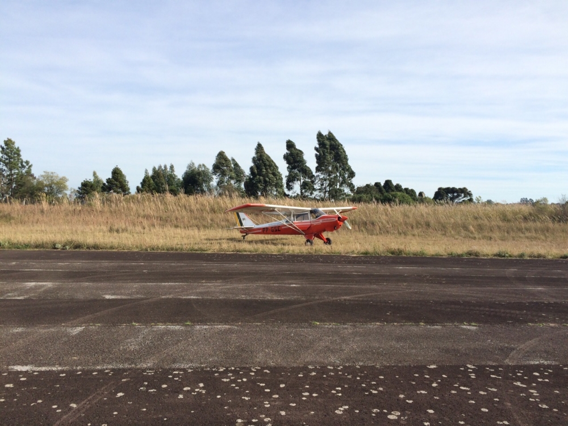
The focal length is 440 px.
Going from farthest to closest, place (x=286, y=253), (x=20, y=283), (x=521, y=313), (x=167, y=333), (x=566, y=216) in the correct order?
1. (x=566, y=216)
2. (x=286, y=253)
3. (x=20, y=283)
4. (x=521, y=313)
5. (x=167, y=333)

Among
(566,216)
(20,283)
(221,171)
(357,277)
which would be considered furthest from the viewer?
(221,171)

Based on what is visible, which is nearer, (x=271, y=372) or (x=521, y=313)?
(x=271, y=372)

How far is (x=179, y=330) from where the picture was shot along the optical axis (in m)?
5.91

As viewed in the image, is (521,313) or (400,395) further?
(521,313)

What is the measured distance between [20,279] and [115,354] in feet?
20.2

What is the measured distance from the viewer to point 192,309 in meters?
7.17

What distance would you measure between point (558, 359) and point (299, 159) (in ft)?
132

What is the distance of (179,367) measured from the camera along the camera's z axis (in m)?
4.52

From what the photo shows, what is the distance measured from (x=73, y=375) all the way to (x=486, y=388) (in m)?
3.93

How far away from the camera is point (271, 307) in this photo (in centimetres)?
740

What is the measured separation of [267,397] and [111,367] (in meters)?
1.73

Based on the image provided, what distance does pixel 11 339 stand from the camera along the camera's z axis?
5.30 m

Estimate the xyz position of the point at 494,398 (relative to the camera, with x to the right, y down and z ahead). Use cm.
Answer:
(186, 164, 392)

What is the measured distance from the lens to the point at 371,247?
1820 centimetres

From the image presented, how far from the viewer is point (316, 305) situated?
7.66 metres

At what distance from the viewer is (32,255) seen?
1451 centimetres

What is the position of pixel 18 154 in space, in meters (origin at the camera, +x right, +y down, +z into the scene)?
(-35.37, -7.76, 59.09)

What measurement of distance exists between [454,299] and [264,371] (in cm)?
533

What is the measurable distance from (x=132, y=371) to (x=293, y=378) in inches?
63.1

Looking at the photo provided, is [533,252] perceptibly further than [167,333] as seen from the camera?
Yes

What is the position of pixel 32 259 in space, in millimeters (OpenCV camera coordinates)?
(-7613, 1399, 13406)

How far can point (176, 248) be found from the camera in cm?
1702
